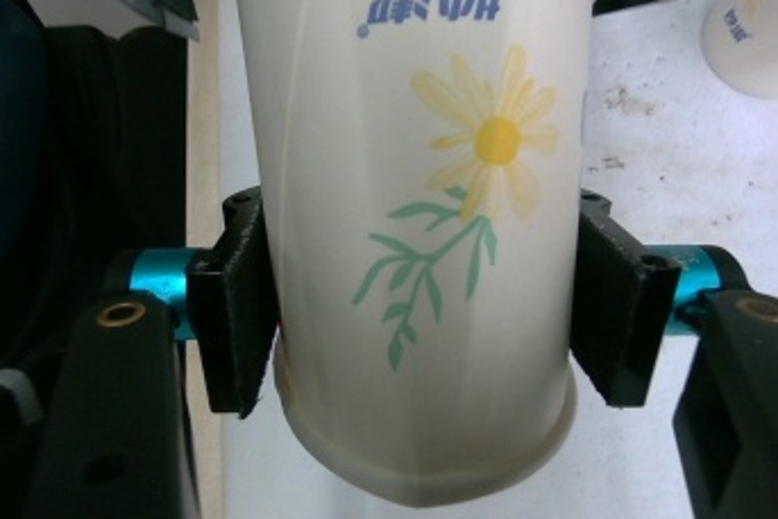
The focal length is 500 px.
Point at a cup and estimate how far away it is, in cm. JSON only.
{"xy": [416, 71], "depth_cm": 6.7}
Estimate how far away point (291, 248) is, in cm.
8.2
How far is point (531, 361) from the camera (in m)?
0.083
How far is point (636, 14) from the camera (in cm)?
22.6
